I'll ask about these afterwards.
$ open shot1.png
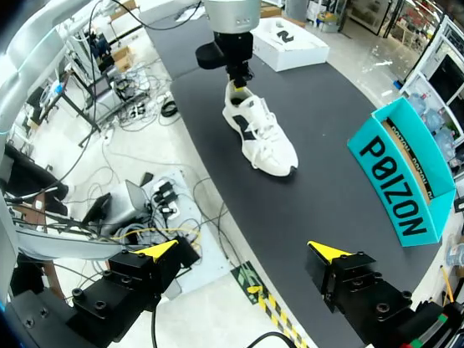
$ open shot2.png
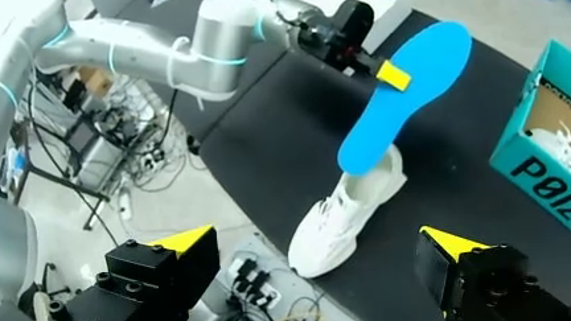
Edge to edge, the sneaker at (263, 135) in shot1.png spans 10.4cm.
